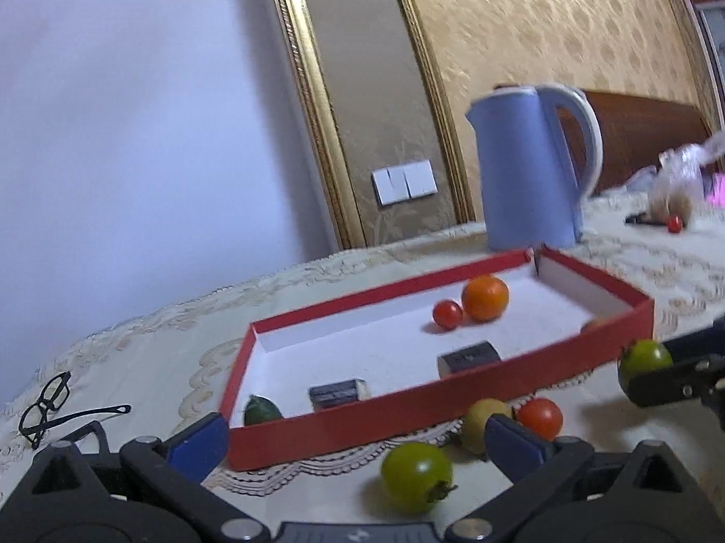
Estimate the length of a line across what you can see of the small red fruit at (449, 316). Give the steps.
Actual span: about 2.8 cm
Edge pixels: (436, 303), (459, 326)
Apparent span = sqrt((459 - 436)^2 + (326 - 303)^2) = 33 px
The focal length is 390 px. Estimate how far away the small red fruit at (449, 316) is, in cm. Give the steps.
Distance = focal length * actual span / apparent span = 390 * 2.8 / 33 = 33.1 cm
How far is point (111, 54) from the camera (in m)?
0.72
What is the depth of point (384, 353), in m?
0.33
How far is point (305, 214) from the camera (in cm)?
103.0
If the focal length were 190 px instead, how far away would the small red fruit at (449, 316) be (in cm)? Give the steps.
Distance = focal length * actual span / apparent span = 190 * 2.8 / 33 = 16.1 cm
